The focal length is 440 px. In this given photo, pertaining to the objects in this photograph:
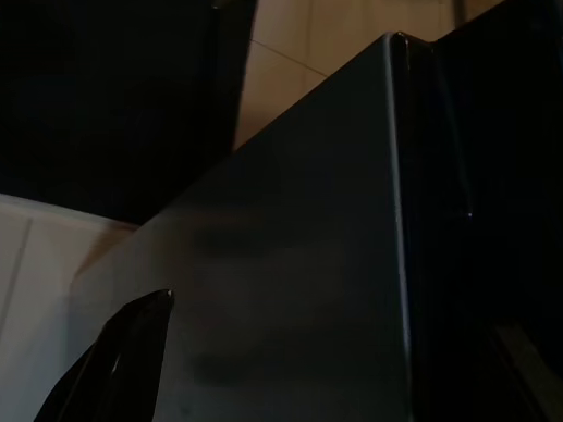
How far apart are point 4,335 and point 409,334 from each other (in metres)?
0.879

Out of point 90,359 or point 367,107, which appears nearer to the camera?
point 90,359

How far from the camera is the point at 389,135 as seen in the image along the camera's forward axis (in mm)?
133

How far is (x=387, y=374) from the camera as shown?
110 millimetres

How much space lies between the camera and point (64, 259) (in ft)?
2.802

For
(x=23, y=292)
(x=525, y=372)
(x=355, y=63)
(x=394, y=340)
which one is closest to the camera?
(x=525, y=372)

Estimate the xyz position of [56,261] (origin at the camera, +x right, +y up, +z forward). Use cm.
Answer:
(-44.3, -10.0, 84.6)

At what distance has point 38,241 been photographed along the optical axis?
84.0 centimetres

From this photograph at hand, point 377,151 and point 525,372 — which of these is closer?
point 525,372

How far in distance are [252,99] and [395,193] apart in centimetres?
95.8

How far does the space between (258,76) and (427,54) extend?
965 millimetres

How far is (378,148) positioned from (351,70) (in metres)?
0.036

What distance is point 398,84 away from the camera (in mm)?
138

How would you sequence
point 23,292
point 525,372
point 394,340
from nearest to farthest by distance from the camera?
point 525,372 → point 394,340 → point 23,292

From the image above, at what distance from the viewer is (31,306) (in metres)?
0.806

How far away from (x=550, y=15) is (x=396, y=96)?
0.042 meters

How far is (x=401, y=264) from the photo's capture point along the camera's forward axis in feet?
0.381

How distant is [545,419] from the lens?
0.069 m

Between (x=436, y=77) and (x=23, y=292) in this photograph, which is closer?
(x=436, y=77)

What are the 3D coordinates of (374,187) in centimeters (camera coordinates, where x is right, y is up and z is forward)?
(2.8, 0.7, 13.4)

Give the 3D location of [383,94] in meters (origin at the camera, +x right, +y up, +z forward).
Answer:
(0.032, 0.036, 0.139)

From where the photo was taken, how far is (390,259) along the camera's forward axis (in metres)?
0.121
